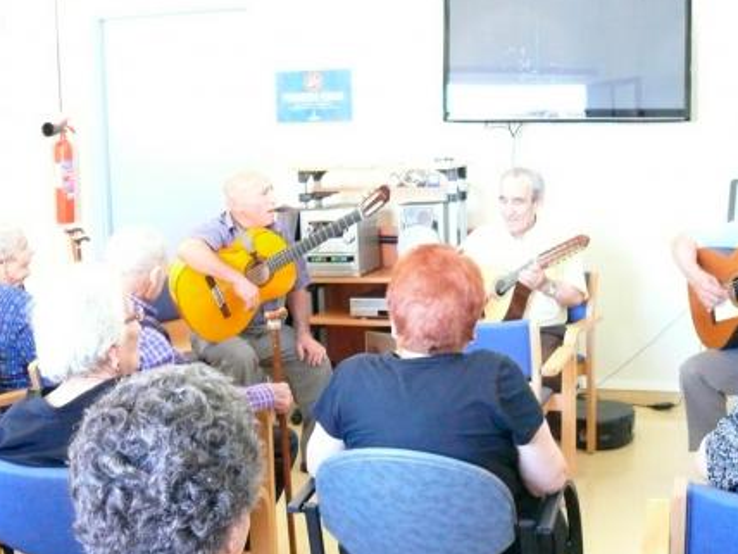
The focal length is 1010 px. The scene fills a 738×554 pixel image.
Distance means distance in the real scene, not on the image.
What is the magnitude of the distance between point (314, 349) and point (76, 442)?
108 inches

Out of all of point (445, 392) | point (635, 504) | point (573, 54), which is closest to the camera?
point (445, 392)

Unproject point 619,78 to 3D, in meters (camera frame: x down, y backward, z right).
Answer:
(-0.92, -4.70, 1.16)

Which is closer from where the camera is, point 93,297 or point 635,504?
point 93,297

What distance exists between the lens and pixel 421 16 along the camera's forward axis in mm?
4975

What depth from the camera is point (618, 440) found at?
4.20 m

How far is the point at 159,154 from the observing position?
17.9ft

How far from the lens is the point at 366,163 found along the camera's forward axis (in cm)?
512

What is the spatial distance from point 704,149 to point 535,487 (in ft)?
10.0

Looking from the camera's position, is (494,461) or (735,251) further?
(735,251)

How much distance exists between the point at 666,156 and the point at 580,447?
148 cm

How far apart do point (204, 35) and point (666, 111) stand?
93.6 inches

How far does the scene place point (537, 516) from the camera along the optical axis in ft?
6.80

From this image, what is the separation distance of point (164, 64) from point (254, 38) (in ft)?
1.80

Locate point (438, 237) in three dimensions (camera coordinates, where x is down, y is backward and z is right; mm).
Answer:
(-180, -4604, 317)

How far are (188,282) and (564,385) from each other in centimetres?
145

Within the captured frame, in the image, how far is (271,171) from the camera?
5265 mm

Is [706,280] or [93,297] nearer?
[93,297]

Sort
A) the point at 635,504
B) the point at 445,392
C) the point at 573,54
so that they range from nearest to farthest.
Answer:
the point at 445,392
the point at 635,504
the point at 573,54

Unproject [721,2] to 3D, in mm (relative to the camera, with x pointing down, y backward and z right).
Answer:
(-1241, -4605, 1595)

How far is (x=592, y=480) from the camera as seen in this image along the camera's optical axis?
151 inches

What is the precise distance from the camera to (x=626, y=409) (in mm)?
4334

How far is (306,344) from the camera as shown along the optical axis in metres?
4.00
